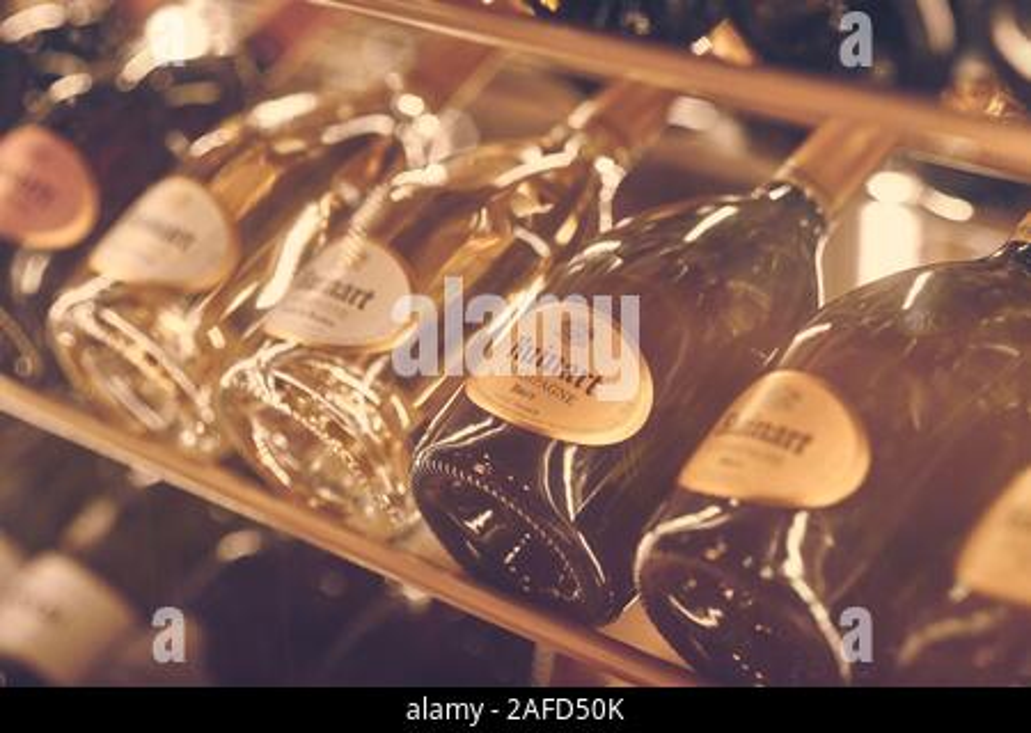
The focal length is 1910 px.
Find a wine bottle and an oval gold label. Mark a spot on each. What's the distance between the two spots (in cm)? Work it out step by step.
Wine bottle: at (628, 379), depth ≈ 78.1 cm
Oval gold label: at (782, 447), depth ≈ 72.2 cm
Difference in the image plane ≈ 6.0 cm
Depth difference = 78.1 - 72.2 = 5.9 cm
Straight-line distance = sqrt(difference in the image plane^2 + depth difference^2) = sqrt(6.0^2 + 5.9^2) = 8.4 cm
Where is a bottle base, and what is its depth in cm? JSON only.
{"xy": [738, 624], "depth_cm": 75.6}
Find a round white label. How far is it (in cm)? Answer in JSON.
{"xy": [567, 376], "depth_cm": 77.5}
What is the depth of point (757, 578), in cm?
72.0
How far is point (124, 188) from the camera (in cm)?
106.1
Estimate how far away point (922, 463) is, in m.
0.730
